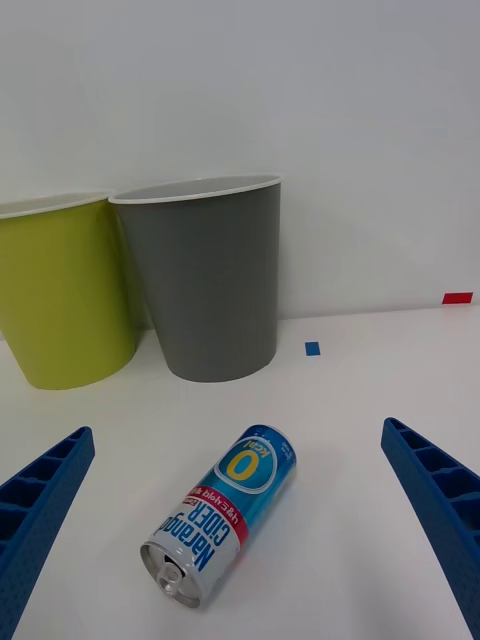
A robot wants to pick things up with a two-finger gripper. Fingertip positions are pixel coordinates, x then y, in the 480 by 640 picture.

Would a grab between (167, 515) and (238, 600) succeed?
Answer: Yes

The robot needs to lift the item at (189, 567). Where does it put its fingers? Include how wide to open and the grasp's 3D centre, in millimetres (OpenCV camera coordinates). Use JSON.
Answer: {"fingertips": [[175, 503], [264, 561]], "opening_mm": 84, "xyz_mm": [-14, 150, 282]}

